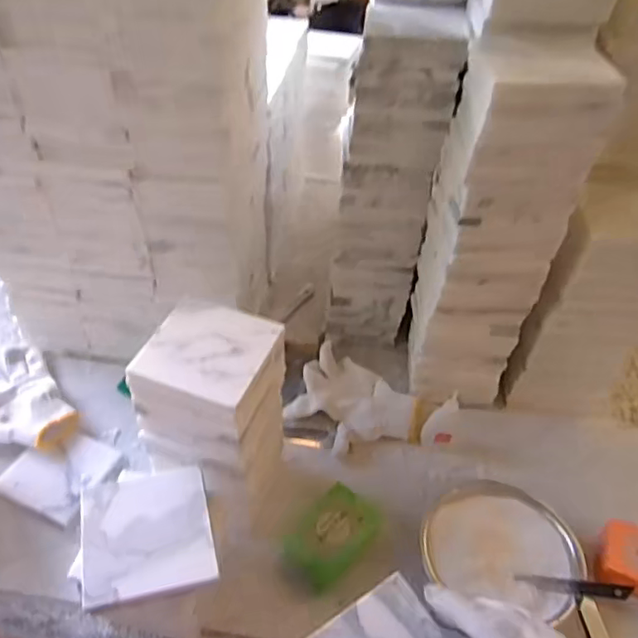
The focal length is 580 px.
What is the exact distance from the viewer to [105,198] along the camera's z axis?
0.61 metres

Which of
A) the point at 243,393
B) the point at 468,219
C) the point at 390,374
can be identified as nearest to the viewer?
the point at 243,393

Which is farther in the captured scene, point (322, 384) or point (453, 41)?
point (322, 384)

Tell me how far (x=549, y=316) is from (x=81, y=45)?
531 mm

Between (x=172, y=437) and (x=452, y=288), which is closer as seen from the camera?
(x=172, y=437)

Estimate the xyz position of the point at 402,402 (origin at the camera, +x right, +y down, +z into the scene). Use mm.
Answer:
(100, 103, 712)

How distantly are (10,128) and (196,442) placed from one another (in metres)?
0.36

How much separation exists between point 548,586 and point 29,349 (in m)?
0.67

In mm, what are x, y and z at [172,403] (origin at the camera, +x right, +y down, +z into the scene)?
(-122, 71, 472)

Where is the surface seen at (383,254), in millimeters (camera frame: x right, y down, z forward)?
(79, -79, 734)

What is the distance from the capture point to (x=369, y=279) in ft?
2.52

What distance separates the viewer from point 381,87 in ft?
1.96

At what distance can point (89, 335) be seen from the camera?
779 mm

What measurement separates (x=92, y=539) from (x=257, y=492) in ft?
0.54

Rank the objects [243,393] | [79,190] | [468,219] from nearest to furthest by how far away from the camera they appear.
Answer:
[243,393]
[468,219]
[79,190]

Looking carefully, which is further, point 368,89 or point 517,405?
point 517,405

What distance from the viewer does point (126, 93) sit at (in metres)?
0.53

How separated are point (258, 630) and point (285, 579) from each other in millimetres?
52

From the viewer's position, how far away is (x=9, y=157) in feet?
1.92

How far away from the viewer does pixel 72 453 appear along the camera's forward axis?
0.65 meters

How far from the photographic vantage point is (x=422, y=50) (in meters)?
0.57

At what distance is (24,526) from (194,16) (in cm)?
52.3

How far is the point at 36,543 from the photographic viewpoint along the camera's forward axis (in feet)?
1.92
